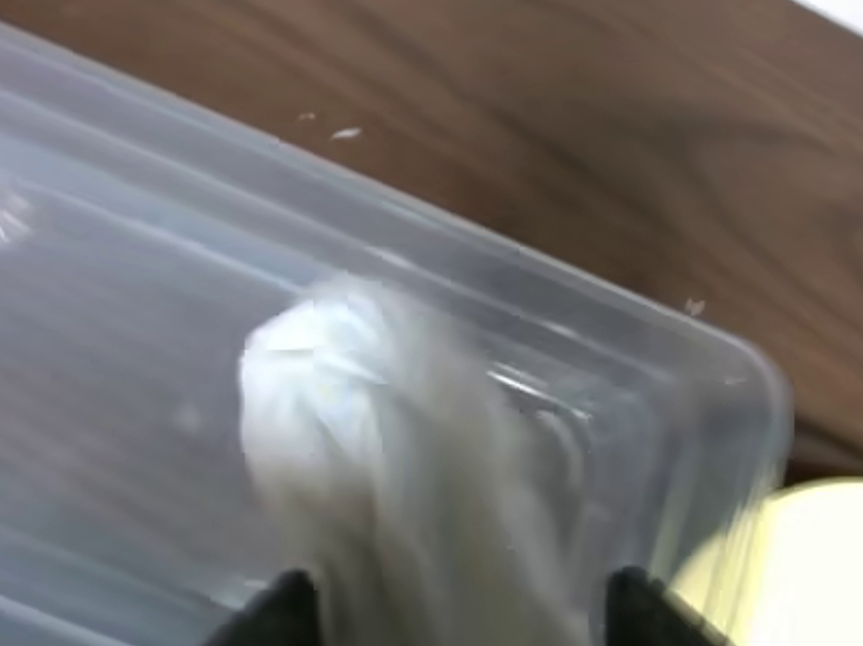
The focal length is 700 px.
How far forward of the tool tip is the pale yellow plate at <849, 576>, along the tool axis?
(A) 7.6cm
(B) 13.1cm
(B)
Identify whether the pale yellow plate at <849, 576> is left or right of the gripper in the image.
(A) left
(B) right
(B)
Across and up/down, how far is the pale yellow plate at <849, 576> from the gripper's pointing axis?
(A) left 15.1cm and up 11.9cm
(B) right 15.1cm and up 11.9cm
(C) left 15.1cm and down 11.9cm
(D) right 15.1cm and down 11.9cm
(D)
